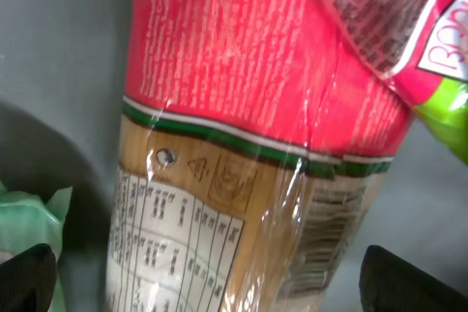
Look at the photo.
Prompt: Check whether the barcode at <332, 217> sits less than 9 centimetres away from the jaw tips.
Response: yes

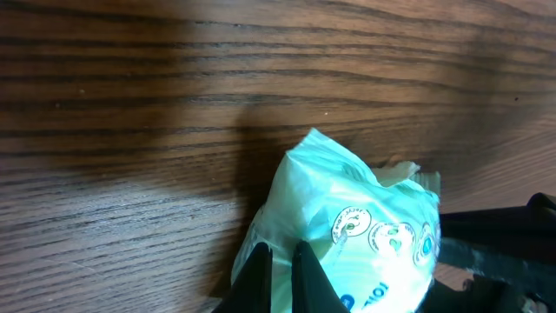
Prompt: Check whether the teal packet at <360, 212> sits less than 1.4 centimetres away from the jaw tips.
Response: no

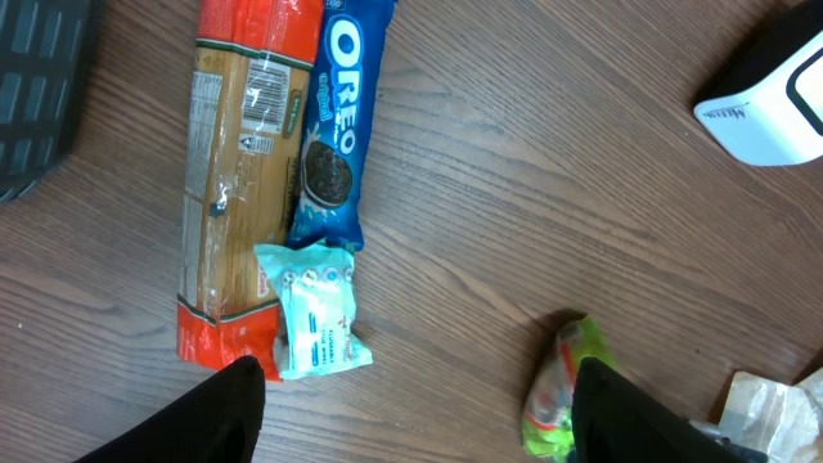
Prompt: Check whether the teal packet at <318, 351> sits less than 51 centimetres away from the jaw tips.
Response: yes

